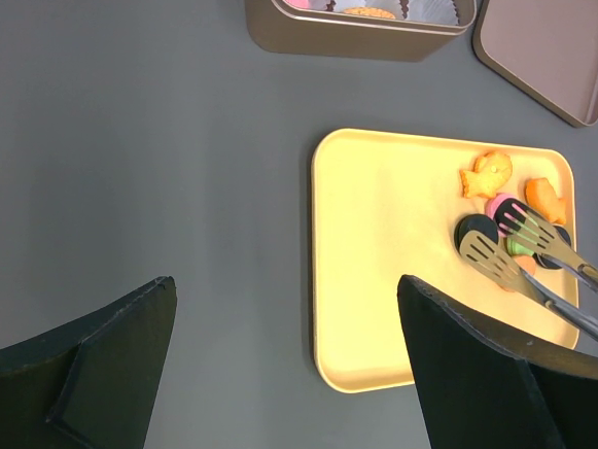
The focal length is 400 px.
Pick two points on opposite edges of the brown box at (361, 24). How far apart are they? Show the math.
Physical size ≈ 19.3 cm
Endpoints: (247, 24), (471, 24)
Size in pixels = 471 − 247 = 224 px
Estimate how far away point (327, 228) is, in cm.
33.9
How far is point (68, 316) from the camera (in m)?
0.273
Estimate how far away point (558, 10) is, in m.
0.452
